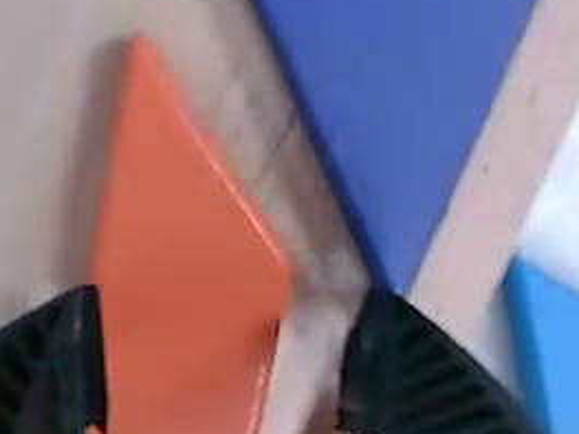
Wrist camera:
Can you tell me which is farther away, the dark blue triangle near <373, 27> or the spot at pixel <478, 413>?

the dark blue triangle near <373, 27>

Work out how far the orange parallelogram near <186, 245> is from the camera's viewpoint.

5.2 in

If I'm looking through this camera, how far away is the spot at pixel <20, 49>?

5.1 in

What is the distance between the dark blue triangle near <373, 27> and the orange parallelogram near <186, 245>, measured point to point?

1.5 in

